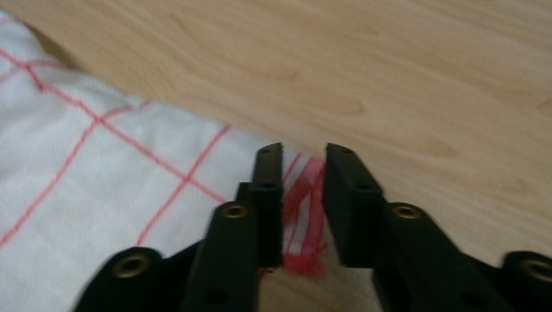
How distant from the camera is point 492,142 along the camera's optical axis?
5.68 inches

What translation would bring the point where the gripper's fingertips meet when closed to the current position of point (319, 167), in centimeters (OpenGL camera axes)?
(1.0, 0.4, -0.6)

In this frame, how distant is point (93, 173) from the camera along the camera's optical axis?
0.128m

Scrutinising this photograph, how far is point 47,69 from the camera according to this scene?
0.506ft

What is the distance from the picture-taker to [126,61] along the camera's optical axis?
0.166 metres

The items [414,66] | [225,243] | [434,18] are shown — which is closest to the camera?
[225,243]

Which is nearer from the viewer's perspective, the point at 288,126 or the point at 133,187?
the point at 133,187

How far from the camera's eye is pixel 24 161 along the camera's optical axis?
0.115 meters

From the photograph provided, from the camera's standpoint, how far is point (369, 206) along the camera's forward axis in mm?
73

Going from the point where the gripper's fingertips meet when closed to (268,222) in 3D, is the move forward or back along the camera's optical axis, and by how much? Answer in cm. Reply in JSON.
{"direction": "back", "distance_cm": 3.6}

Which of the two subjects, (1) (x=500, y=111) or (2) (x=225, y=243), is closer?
(2) (x=225, y=243)

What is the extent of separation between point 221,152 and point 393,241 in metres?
0.074

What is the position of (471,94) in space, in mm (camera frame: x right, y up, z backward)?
(112, 36, -159)

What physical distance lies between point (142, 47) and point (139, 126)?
69mm

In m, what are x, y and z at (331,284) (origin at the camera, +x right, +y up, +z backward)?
(0.022, -0.051, -0.112)

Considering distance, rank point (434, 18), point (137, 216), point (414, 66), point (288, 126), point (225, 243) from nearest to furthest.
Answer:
point (225, 243) → point (137, 216) → point (288, 126) → point (414, 66) → point (434, 18)

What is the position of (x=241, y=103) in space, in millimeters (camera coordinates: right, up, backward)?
(-18, 29, -152)

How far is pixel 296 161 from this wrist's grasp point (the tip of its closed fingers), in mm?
8

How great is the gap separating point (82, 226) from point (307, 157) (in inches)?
3.93

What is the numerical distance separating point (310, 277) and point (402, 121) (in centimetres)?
9.3

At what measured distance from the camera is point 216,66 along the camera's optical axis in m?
0.165

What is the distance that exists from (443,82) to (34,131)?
0.692 feet

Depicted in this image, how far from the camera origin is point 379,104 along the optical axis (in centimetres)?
15.4

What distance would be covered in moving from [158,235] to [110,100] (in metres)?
0.085

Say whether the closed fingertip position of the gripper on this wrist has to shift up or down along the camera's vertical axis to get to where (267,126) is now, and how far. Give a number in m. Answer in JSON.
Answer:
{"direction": "up", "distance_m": 0.024}

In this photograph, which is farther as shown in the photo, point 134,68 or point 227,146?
point 134,68

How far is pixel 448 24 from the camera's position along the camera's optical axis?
18.8 cm
